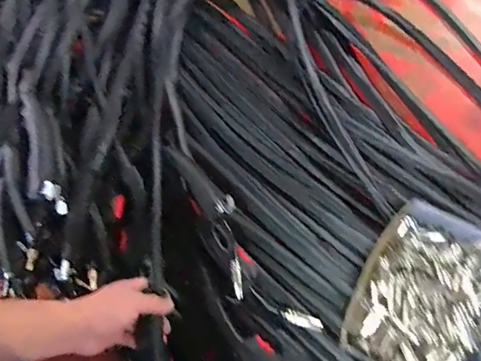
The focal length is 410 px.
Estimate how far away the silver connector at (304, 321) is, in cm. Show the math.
Edges: (280, 313), (323, 327)
Actual size ≈ 6.9 cm
Size in pixels = √((323 − 280)² + (327 − 313)²) = 45 px
Distance = focal length × actual size / size in pixels = 410 × 6.9 / 45 = 62.9 cm
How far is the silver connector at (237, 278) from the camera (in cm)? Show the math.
Edges: (235, 256), (240, 300)
Actual size ≈ 6.6 cm
Size in pixels = √((240 − 235)² + (300 − 256)²) = 44 px
Distance = focal length × actual size / size in pixels = 410 × 6.6 / 44 = 61.5 cm
